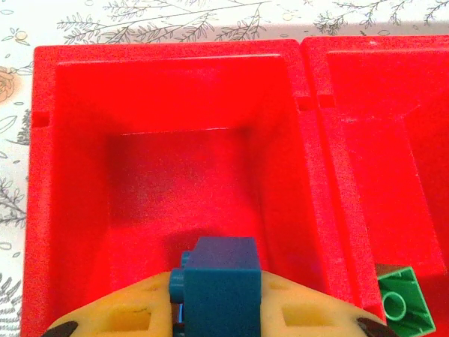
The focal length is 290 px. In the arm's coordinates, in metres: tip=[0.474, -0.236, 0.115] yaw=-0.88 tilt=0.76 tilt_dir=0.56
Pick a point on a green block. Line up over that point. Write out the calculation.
Green block: at (409, 319)
Spot straight below the gripper: (217, 287)
Error right in the picture ~ 0.106 m
Error up in the picture ~ -0.021 m
Picture right, in the arm's axes = (cos(yaw), sin(yaw)) = (cos(-0.88), sin(-0.88)) = (0.637, -0.771)
Picture up, in the arm's axes = (-sin(yaw), cos(yaw)) = (0.771, 0.637)
Move = error right * picture right + error up * picture up = 0.106 * (0.637, -0.771) + (-0.021) * (0.771, 0.637) = (0.051, -0.095) m
Goal = tip + move = (0.474, -0.236) + (0.051, -0.095) = (0.525, -0.331) m
Distance to move = sqrt(0.051**2 + (-0.095)**2) = 0.108 m
Already lined up (within 0.02 m)? 0.108 >= 0.02, so no
